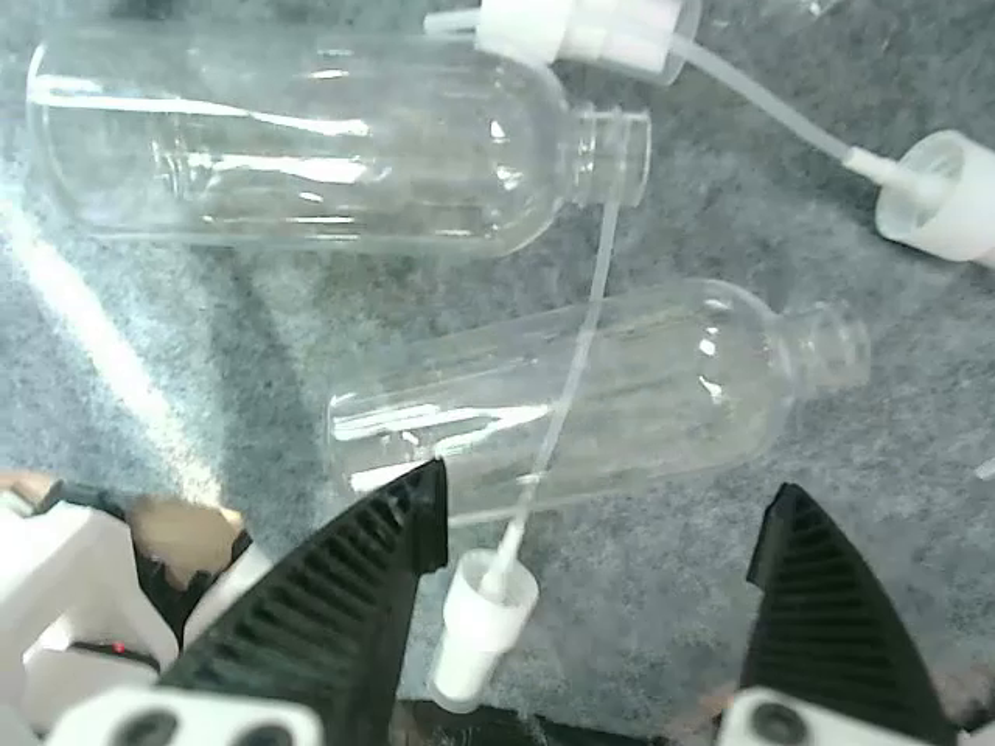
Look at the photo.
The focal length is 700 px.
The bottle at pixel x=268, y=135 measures 5 centimetres across.
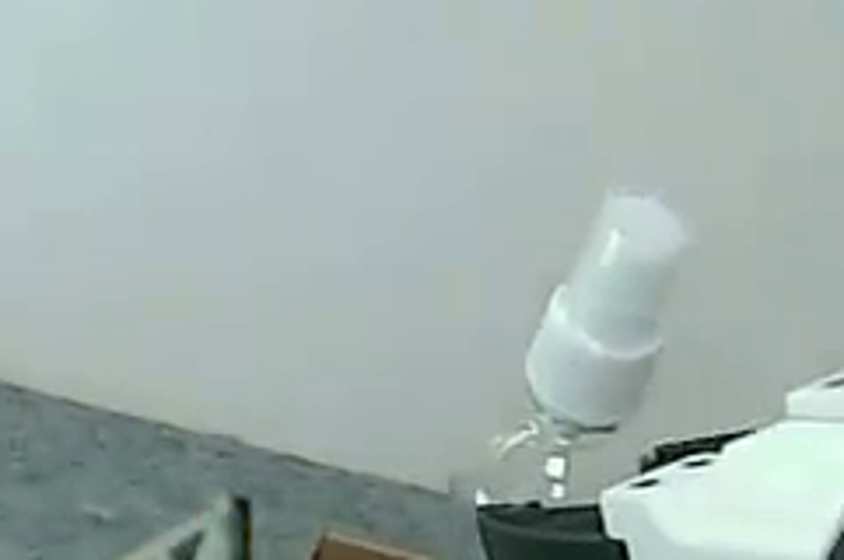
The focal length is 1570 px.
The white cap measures 2 centimetres across.
